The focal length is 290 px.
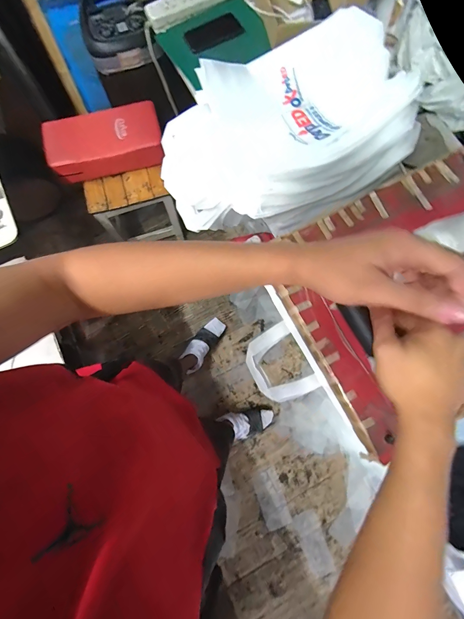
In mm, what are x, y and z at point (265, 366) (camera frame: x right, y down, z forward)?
(158, 272, 1432)

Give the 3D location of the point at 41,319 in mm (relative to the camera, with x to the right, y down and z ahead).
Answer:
(-178, 9, 270)

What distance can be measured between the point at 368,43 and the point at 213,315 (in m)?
1.101

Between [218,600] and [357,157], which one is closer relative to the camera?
[357,157]

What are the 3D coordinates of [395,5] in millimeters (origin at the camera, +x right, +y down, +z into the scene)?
(415, -774, 724)

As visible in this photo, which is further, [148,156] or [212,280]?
[148,156]

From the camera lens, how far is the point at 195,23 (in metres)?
0.830

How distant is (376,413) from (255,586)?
128.3 cm

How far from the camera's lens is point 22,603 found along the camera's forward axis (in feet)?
0.549

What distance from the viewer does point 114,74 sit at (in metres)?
0.981

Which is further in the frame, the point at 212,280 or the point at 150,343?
the point at 150,343

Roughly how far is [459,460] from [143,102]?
134.8cm

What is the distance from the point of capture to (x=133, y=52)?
93.2cm

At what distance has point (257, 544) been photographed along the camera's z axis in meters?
1.254

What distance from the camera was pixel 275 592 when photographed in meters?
1.256

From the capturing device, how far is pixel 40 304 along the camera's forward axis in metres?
0.264

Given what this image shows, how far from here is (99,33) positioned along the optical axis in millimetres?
912

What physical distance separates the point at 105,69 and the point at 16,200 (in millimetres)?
759

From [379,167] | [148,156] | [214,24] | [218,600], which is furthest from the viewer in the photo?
[218,600]

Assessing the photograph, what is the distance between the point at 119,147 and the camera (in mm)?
995

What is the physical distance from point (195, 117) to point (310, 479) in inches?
56.45

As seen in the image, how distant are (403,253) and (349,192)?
1.819 ft

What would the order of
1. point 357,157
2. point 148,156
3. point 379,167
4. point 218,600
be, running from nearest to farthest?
1. point 357,157
2. point 379,167
3. point 148,156
4. point 218,600
